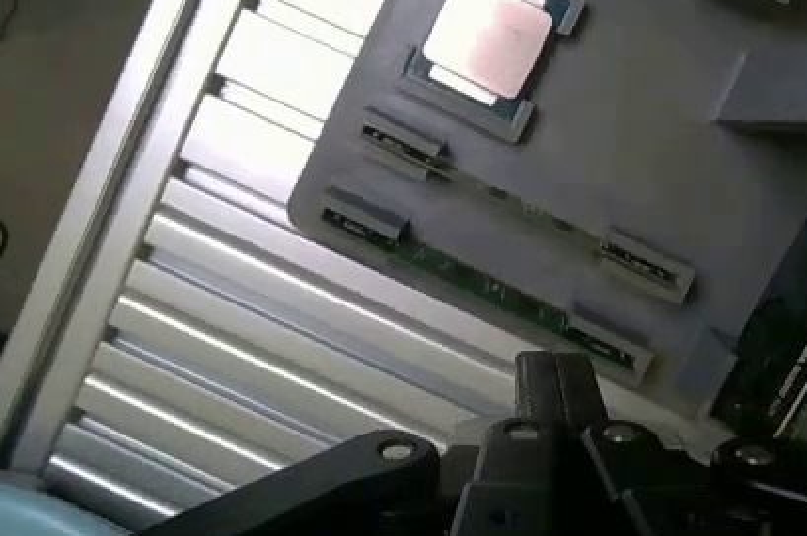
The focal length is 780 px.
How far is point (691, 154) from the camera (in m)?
0.319
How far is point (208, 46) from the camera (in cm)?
33.1
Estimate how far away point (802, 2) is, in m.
0.314
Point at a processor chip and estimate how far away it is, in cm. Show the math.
Pixel: (486, 38)
Opposite edges: (440, 12), (537, 60)
Apparent span = √((537 − 440)² + (60 − 12)²) = 108 px
True span ≈ 4.3 cm
Depth = focal length × true span ÷ apparent span = 780 × 4.3 ÷ 108 = 31.1 cm
